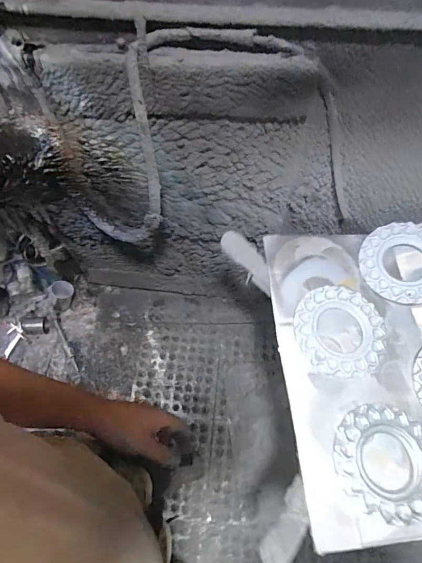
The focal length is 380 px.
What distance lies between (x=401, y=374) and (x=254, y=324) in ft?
2.522

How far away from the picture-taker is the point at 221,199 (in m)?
0.881

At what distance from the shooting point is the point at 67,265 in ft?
4.488

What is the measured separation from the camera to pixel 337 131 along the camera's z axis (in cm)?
73.2

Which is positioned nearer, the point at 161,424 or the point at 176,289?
the point at 161,424

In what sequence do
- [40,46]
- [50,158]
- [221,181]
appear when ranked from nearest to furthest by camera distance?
1. [40,46]
2. [50,158]
3. [221,181]

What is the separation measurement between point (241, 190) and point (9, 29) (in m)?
0.501

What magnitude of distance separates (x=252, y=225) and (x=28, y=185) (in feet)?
1.654

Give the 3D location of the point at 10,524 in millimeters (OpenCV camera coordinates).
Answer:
(-126, 152, 232)

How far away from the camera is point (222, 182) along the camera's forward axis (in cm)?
83.9

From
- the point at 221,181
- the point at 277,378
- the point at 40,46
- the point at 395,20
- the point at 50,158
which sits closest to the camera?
the point at 395,20

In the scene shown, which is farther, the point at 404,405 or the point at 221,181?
the point at 221,181

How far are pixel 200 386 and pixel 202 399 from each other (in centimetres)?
4.7

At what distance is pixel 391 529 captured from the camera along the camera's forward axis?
1.703ft

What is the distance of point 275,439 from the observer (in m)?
1.241

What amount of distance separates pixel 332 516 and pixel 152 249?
0.820 m

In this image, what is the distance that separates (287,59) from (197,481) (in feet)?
3.866

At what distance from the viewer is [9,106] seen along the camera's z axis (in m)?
0.710

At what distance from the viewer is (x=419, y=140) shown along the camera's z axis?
742 millimetres

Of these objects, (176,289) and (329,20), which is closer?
(329,20)

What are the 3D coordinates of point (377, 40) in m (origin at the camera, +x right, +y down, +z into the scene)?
(0.254, -0.366, 0.586)

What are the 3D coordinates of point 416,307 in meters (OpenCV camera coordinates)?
(0.379, 0.048, 0.694)

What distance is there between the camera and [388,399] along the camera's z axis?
0.607 metres
